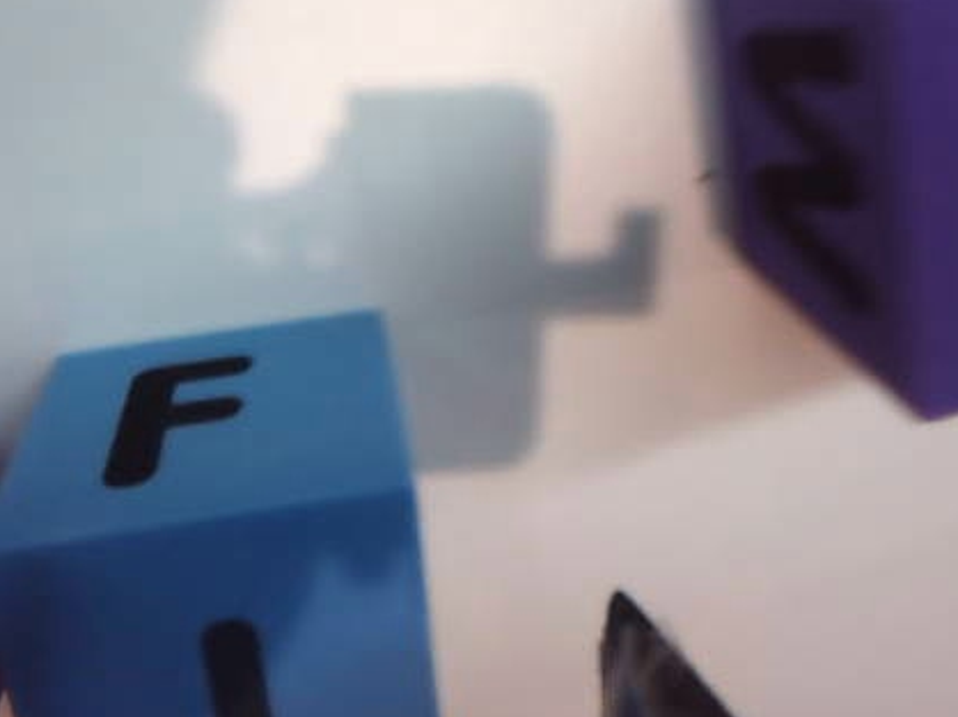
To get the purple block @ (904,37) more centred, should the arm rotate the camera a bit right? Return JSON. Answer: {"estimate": "yes"}
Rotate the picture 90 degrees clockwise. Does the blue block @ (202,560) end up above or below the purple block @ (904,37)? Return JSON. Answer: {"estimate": "above"}
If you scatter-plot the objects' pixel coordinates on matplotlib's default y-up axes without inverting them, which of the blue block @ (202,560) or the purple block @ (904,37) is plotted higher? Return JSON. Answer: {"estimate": "the blue block"}
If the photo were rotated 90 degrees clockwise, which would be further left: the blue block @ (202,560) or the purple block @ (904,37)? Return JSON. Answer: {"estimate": "the blue block"}
